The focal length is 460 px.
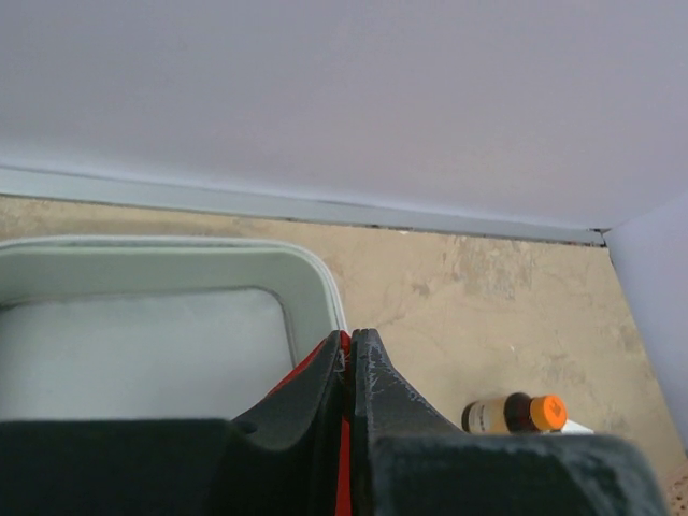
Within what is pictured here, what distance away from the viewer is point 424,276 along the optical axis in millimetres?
503

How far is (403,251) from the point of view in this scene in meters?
0.504

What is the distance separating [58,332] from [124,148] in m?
0.142

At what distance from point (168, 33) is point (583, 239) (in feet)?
2.145

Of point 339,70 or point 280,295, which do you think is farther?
point 280,295

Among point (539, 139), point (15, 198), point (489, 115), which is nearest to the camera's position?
point (15, 198)

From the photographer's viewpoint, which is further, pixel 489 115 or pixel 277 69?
pixel 489 115

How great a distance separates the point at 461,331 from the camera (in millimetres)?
497

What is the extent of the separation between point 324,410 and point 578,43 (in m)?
0.351

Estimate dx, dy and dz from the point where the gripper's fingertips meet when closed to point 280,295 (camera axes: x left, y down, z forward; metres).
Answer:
(0.057, 0.005, 0.242)

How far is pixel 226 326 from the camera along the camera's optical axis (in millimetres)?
370

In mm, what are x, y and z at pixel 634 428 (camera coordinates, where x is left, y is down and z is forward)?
(-380, 223, 569)

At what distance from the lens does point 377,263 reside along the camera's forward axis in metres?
0.481

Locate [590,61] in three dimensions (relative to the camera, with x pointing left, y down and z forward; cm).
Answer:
(-19.3, -15.3, 34.6)

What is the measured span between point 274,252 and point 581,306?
480mm

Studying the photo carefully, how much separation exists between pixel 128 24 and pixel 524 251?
511mm

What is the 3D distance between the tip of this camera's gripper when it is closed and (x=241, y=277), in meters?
0.231

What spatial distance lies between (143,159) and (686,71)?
0.462 metres

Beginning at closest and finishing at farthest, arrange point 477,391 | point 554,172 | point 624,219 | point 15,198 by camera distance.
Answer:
point 15,198 < point 477,391 < point 554,172 < point 624,219

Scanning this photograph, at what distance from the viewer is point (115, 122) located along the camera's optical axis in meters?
0.338

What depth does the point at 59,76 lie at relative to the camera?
294 millimetres

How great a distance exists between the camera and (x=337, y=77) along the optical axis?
0.328 meters

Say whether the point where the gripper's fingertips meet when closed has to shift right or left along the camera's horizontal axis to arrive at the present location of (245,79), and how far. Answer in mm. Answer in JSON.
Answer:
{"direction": "left", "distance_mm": 70}

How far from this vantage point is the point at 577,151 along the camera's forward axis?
474 mm

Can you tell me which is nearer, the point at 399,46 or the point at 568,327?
the point at 399,46

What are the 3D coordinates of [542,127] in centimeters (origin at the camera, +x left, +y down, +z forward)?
(-18.7, -12.3, 42.2)

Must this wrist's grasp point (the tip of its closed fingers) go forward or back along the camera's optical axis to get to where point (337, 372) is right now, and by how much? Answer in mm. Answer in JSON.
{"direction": "back", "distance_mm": 36}
